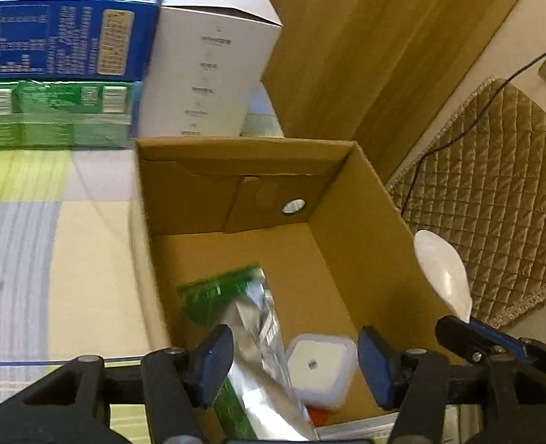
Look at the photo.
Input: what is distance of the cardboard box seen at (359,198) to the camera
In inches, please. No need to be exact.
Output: 15 inches
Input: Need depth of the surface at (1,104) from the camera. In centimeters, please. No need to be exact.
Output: 33 centimeters
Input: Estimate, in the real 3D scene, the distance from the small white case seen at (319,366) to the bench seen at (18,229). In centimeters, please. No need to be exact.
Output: 32 centimeters
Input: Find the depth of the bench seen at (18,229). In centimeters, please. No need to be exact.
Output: 34 centimeters
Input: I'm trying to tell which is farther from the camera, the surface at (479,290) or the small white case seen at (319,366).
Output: The surface at (479,290)
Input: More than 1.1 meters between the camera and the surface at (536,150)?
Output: No
